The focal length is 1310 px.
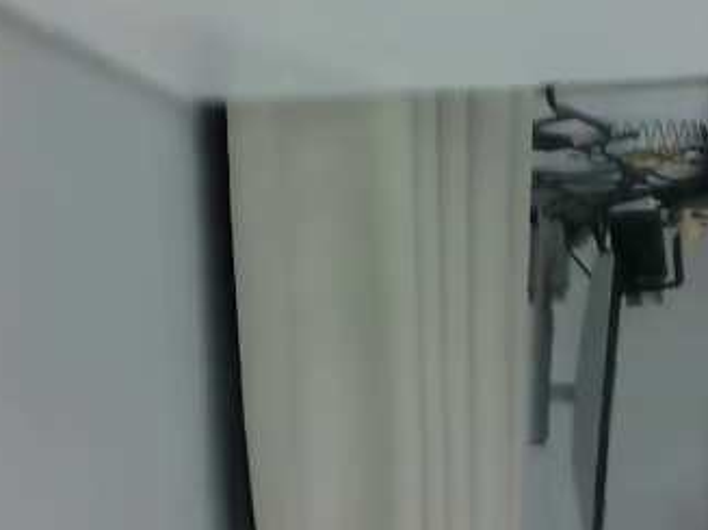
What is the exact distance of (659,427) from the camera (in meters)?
2.514

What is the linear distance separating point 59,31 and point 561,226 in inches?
48.67

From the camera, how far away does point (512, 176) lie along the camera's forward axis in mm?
775

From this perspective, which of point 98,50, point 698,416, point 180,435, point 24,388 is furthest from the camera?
point 698,416

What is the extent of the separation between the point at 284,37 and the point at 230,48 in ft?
0.111

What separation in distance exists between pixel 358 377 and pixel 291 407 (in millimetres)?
42

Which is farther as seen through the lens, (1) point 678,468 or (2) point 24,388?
(1) point 678,468

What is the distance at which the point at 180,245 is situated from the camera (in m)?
0.701

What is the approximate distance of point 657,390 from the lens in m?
2.512

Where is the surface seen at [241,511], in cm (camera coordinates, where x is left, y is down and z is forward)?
(6.8, 15.0, 79.9)

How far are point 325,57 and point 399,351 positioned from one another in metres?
0.196

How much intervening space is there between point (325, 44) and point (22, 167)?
0.480ft

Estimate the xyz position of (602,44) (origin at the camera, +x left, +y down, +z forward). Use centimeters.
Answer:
(-11.0, -9.8, 58.2)

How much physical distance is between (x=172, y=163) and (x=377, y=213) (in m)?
0.118

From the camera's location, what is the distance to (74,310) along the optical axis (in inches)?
22.15

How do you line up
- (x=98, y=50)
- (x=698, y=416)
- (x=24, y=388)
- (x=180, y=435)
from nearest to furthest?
(x=24, y=388) → (x=98, y=50) → (x=180, y=435) → (x=698, y=416)

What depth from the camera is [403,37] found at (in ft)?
1.872

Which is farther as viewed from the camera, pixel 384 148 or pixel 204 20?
pixel 384 148

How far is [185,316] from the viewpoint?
0.703 m

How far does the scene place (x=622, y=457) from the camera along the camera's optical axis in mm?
2525

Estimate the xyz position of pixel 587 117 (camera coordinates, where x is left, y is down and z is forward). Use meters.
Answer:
(-0.210, -0.133, 1.180)

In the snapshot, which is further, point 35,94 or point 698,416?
point 698,416

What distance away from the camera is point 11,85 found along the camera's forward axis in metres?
0.511
